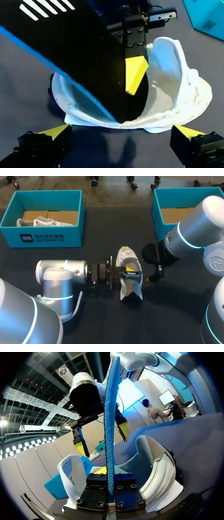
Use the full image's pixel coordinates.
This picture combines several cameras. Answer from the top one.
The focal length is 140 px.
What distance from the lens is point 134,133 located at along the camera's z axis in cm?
23.4

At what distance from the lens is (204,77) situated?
0.970 ft

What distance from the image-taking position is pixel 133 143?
22.8 centimetres

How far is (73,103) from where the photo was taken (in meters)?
0.141

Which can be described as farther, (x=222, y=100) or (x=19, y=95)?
(x=222, y=100)

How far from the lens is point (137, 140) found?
9.06 inches

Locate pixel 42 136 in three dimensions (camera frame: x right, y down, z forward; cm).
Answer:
(-4.5, 3.3, 7.5)

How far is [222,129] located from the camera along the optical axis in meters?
0.258

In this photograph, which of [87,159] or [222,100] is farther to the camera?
[222,100]

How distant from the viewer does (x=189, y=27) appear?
34.9 centimetres

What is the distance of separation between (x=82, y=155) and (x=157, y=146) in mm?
137

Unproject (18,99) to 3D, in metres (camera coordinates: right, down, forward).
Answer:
(-0.182, 0.032, 0.221)

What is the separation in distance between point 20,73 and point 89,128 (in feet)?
0.584

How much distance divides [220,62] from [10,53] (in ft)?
1.883

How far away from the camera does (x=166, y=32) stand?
1.055ft

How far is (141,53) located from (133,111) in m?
0.066

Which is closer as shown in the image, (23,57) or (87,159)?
(87,159)
